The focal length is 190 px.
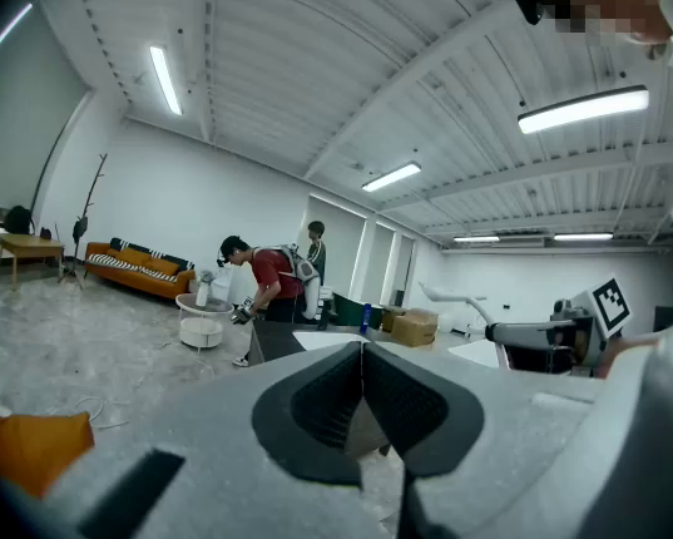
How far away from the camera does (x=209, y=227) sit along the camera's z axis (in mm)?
3010

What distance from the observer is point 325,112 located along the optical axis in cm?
185.7

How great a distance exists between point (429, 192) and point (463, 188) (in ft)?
2.286

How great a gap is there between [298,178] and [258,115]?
5.196 ft

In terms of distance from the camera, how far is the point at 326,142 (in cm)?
246.7

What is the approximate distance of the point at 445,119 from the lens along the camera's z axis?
145.4cm

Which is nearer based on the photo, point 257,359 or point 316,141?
point 257,359

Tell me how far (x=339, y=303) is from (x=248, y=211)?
2.536 m

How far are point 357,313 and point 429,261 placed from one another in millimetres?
2930

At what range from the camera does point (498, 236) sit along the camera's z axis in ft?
12.189

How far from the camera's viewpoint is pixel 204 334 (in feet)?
5.595

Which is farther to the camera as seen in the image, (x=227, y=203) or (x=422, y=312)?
(x=422, y=312)

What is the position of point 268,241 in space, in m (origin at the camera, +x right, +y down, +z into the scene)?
(-1.284, -0.517, 3.495)

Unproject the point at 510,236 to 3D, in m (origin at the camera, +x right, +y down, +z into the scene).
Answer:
(4.205, -0.731, 3.423)

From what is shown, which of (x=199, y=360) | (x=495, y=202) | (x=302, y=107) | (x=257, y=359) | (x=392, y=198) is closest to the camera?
(x=257, y=359)

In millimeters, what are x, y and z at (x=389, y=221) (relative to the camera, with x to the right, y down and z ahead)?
(1390, -1284, 4774)

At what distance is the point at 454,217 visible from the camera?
383.2cm

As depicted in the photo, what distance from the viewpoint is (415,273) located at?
5045mm

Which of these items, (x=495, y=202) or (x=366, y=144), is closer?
(x=366, y=144)

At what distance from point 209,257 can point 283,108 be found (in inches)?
104.15

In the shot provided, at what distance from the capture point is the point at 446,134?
1.659 metres

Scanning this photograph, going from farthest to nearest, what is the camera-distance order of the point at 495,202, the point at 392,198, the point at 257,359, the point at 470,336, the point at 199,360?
the point at 470,336 > the point at 392,198 > the point at 495,202 > the point at 199,360 > the point at 257,359

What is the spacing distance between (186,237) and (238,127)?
6.637ft
